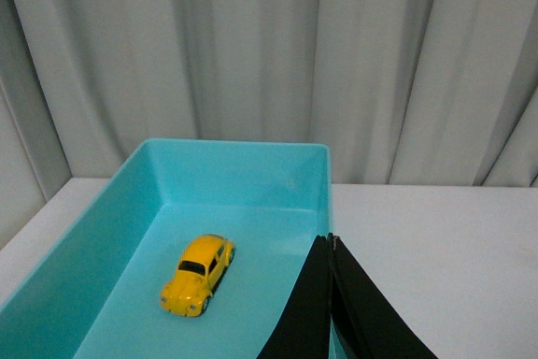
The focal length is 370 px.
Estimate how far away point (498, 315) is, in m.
0.387
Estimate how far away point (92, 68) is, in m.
0.490
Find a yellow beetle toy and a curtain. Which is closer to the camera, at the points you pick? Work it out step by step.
Yellow beetle toy: at (198, 275), depth ≈ 37.8 cm
Curtain: at (361, 52), depth ≈ 45.6 cm
Compare the depths: 37.8 < 45.6
Closer: yellow beetle toy
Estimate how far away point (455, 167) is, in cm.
55.4
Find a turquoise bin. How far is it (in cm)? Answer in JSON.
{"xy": [129, 239], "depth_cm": 44.1}
